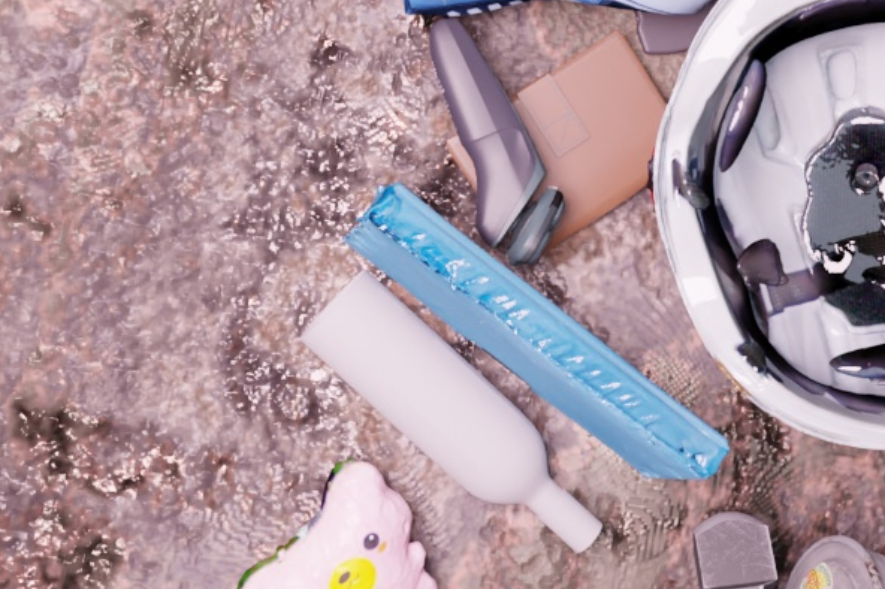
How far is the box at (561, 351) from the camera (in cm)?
74.8
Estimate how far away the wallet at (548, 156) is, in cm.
79.3
